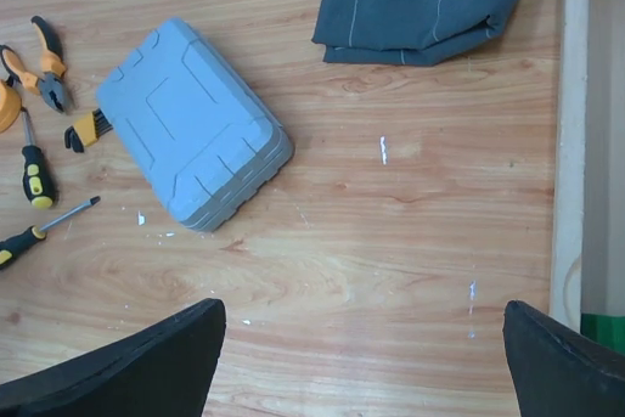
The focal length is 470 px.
What gripper opening do I need for the grey case?
A. 6.9 inches
B. 14.6 inches
C. 10.0 inches
D. 4.7 inches
D
How far away from the viewer does the screwdriver seen at (13, 247) sit?
A. 19.1 inches
B. 10.5 inches
C. 5.8 inches
A
